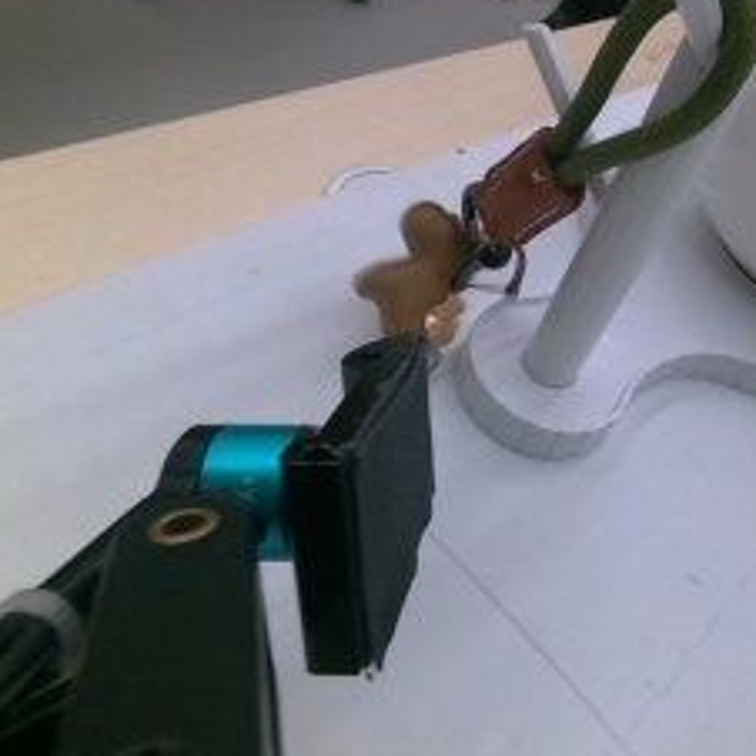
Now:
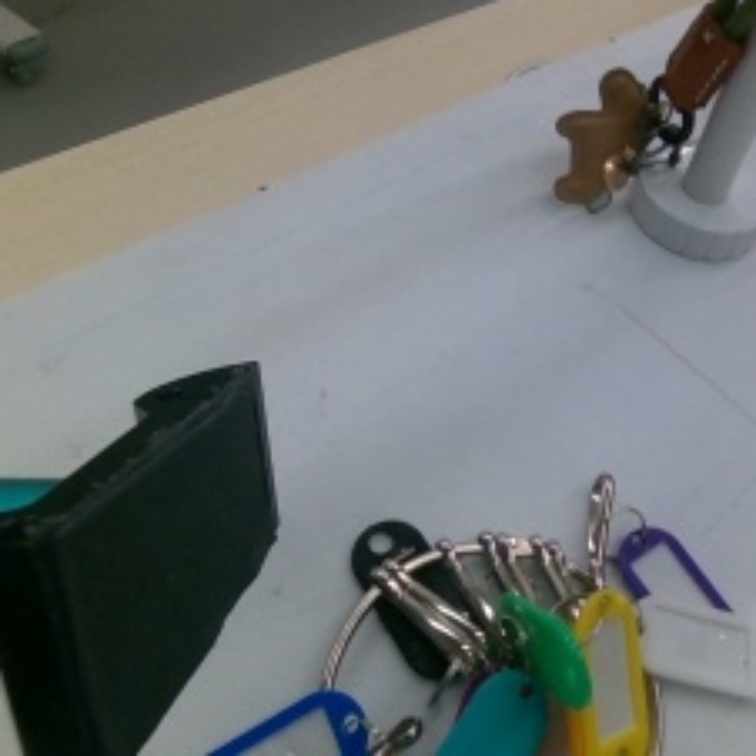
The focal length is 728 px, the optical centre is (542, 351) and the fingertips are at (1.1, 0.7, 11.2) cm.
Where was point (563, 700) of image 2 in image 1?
out of view
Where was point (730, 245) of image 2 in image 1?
[577, 442]
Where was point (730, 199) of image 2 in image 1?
[580, 381]
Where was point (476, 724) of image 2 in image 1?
out of view
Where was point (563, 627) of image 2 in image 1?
out of view
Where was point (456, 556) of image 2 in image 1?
out of view
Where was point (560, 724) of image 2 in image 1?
out of view
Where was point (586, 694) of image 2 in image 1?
out of view
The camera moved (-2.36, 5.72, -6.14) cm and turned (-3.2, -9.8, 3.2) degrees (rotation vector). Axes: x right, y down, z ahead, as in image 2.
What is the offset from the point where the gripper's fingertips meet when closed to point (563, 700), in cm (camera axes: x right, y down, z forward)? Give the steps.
Same point in image 1: out of view, so can't triangulate
Depth by eye: about 16.7 cm
Right of the camera = (x - centre x) * depth / focal length = (563 - 542) * 16.7 / 728 = 0.5 cm
Down from the camera = (y - centre y) * depth / focal length = (700 - 351) * 16.7 / 728 = 8.0 cm
From the fingertips = (right, down, depth) - fingertips = (0.5, 8.0, 16.7) - (1.1, 0.7, 11.2) = (-0.6, 7.3, 5.5) cm
Would closing now pinch that exact spot? no
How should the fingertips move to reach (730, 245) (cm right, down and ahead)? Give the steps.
Same point in image 1: (577, 442)
Lens distortion: small
Without the rotation = (577, 442) rotated by (3.2, 9.8, -3.2) degrees = (708, 397)
Disparity in y = 397 - 245 = 152 px
Pixels from centre = 397 - 351 = 46 px
Depth = (focal length * move down - pixels from centre * move ahead) / disparity = (728 * 5.72 - 46 * (-6.14)) / 152 = (4164.16 - (-282.44)) / 152 = 4446.6 / 152 = 29.3 cm
Right of the camera = (x - centre x) * depth / focal length = (730 - 542) * 29.3 / 728 = 7.6 cm
Down from the camera = (y - centre y) * depth / focal length = (245 - 351) * 29.3 / 728 = -4.3 cm
From the fingertips = (right, down, depth) - fingertips = (7.6, -4.3, 29.3) - (1.1, 0.7, 11.2) = (6.5, -5.0, 18.1) cm
Would closing now pinch that exact spot? no
